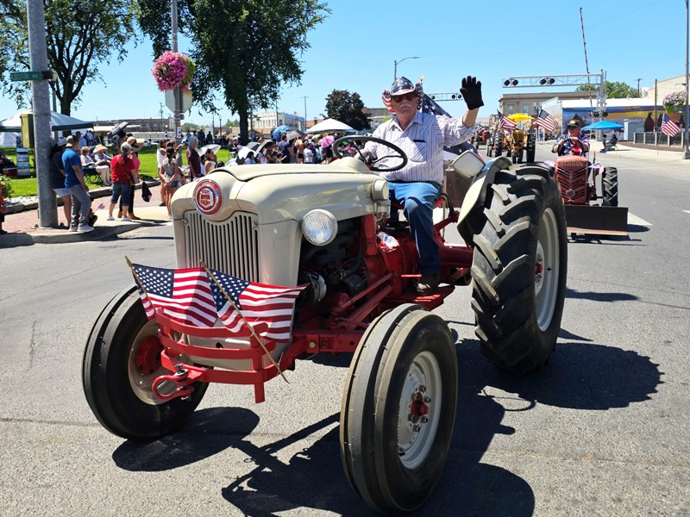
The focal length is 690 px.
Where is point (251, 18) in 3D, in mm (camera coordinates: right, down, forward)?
(-6064, -15565, 44875)

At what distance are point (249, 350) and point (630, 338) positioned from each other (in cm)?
394

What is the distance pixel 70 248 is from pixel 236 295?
10.1 meters

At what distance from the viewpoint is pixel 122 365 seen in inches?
155

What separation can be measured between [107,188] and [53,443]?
2066 cm

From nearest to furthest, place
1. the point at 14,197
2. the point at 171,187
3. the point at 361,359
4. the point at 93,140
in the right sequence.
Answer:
the point at 361,359
the point at 171,187
the point at 14,197
the point at 93,140

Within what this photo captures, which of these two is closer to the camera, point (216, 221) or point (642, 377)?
point (216, 221)

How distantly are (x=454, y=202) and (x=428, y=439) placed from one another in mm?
6894

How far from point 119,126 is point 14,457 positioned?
51.5m

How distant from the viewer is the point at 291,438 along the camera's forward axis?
4102 mm

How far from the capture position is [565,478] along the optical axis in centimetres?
352

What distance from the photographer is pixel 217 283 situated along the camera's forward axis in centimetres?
330

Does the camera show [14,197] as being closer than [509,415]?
No

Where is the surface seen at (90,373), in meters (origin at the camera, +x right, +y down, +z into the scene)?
(-1.41, 0.64, 3.84)

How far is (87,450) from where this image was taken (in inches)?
158

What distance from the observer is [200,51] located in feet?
149

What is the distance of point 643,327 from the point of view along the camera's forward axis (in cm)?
629

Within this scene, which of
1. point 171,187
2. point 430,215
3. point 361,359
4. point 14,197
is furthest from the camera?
point 14,197

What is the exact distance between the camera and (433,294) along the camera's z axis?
200 inches

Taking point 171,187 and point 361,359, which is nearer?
point 361,359

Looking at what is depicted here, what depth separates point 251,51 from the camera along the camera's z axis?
1816 inches

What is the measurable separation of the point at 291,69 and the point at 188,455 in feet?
151

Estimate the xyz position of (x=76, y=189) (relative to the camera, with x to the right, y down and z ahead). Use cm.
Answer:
(-526, -136, 1356)
